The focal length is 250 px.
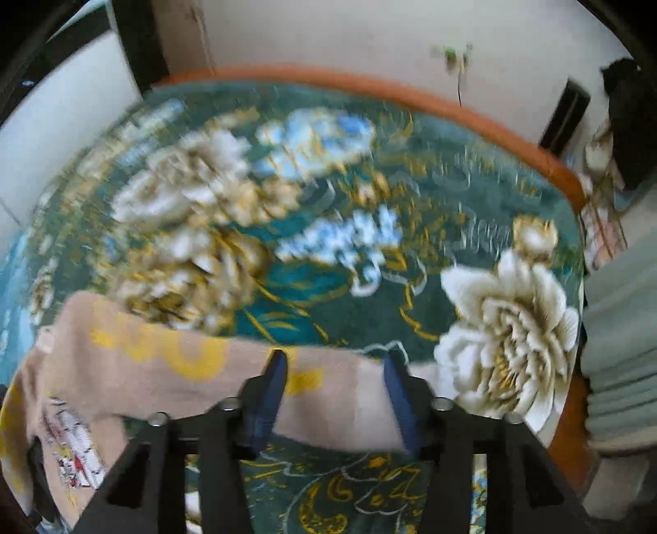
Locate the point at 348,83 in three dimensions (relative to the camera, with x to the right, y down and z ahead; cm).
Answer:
(4.1, -48.8, 45.8)

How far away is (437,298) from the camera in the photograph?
23.0 cm

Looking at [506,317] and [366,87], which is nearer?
[506,317]

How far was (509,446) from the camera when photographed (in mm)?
51

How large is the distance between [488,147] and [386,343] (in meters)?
0.404

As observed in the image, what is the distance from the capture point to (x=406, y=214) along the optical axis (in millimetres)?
276

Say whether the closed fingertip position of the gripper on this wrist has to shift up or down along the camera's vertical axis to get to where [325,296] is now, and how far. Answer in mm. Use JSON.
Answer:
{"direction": "up", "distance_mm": 27}

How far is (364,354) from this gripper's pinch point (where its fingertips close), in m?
0.091

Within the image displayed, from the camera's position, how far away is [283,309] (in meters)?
0.234

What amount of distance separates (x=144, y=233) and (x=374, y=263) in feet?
1.063

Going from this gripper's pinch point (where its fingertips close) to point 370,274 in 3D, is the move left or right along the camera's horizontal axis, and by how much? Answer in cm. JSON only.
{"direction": "right", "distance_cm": 3.8}

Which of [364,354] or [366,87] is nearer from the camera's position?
[364,354]

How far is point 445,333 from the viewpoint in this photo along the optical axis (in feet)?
0.706

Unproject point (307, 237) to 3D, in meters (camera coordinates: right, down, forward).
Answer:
(-0.025, -0.053, 0.268)

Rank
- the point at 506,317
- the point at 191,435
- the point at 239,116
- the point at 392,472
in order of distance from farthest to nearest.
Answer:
the point at 239,116
the point at 506,317
the point at 392,472
the point at 191,435

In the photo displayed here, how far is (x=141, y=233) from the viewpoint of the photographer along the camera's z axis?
0.290 metres

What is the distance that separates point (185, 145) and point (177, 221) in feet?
0.740

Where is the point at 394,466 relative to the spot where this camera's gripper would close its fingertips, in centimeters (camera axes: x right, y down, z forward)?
(5.3, 11.6, 3.9)

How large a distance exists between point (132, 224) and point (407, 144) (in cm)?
45.2

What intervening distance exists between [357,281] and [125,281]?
304mm

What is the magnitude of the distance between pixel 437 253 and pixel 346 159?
18.4 cm

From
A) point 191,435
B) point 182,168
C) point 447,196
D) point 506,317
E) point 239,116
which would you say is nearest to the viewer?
point 191,435

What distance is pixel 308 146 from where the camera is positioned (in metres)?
0.342

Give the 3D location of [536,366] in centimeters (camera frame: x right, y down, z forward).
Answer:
(20.0, 7.8, 17.5)

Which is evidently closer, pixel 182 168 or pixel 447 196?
pixel 447 196

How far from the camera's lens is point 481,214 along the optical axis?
0.272 meters

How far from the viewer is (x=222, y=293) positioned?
9.59 inches
